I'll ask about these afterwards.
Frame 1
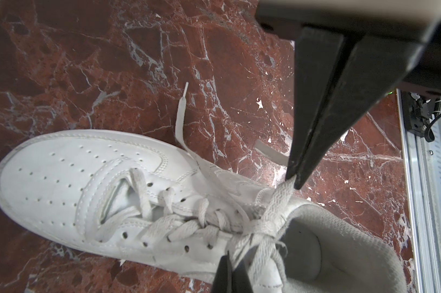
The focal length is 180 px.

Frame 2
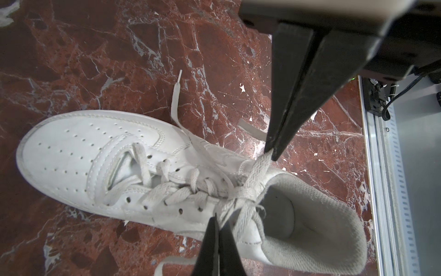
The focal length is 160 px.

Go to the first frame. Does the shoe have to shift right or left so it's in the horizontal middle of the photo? right
